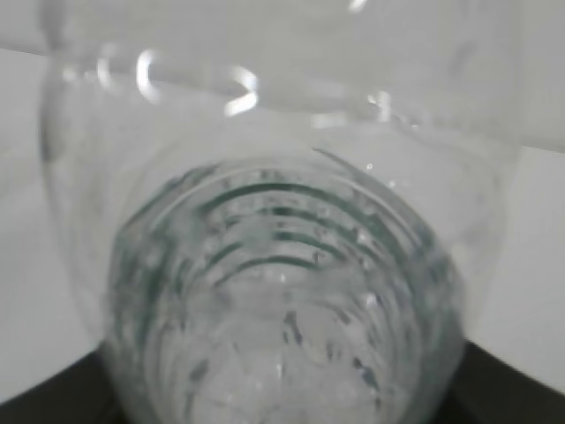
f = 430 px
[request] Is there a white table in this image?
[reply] Yes
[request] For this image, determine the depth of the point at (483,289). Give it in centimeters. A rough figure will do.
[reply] 28
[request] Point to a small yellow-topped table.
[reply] Not in this picture
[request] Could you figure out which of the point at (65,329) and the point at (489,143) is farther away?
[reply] point at (489,143)
